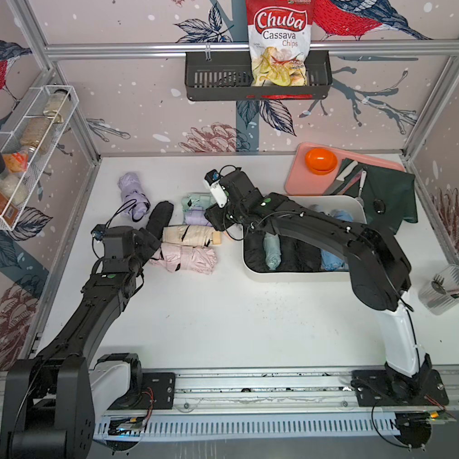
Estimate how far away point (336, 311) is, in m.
0.87
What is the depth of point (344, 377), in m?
0.79
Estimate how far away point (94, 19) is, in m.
0.91
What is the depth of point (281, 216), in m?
0.65
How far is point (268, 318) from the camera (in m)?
0.85
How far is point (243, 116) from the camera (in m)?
1.18
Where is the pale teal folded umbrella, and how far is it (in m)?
(273, 255), 0.896 m
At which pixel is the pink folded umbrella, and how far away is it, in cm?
(175, 258), 90.8 cm
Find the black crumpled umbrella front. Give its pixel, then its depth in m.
(308, 254), 0.911 m
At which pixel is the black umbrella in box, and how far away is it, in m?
(253, 242), 0.926 m
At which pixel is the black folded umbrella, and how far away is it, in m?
(291, 248), 0.924 m
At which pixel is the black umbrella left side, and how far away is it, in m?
(159, 218), 1.026 m
